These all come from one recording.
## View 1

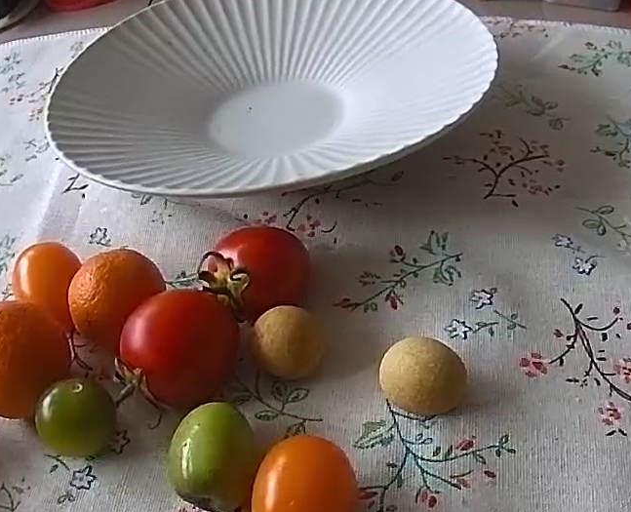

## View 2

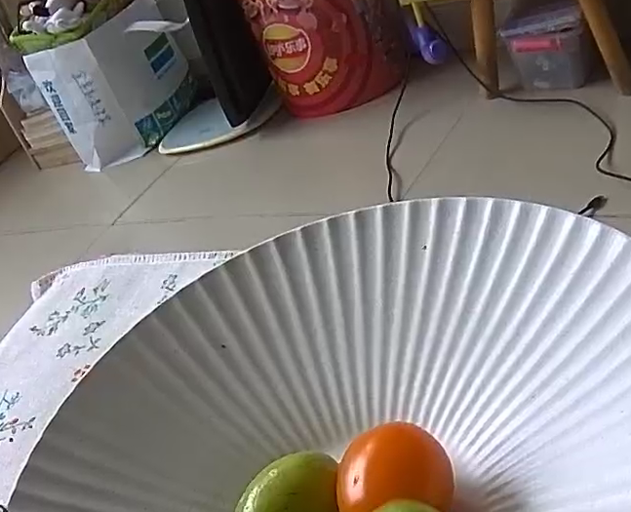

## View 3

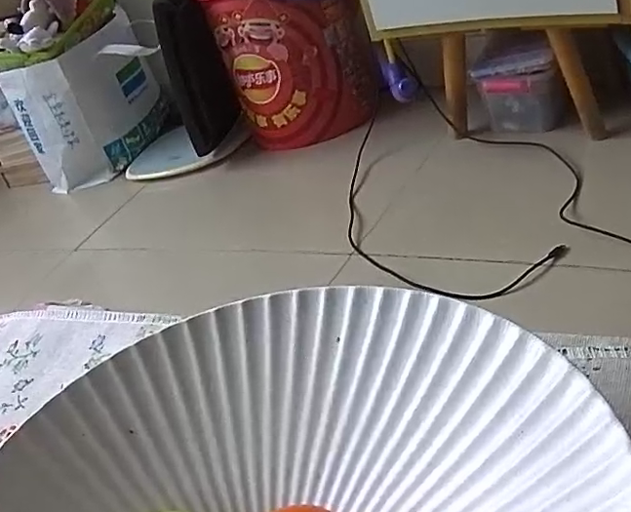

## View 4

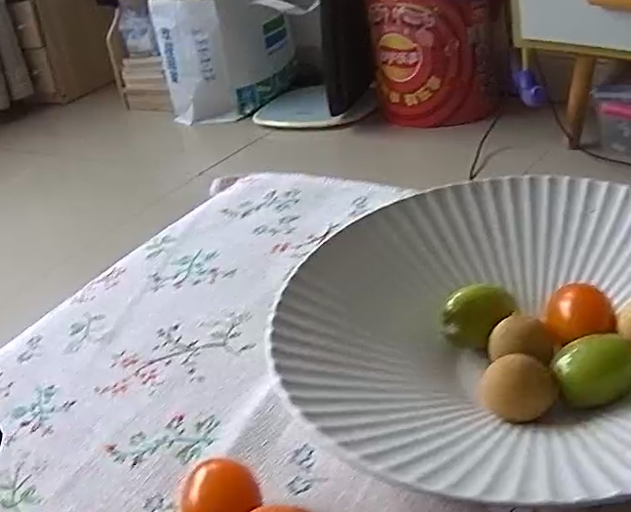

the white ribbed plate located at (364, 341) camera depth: 0.293 metres
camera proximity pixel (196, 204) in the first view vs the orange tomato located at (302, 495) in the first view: the orange tomato located at (302, 495) in the first view
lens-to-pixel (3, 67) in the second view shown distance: 1.549 metres
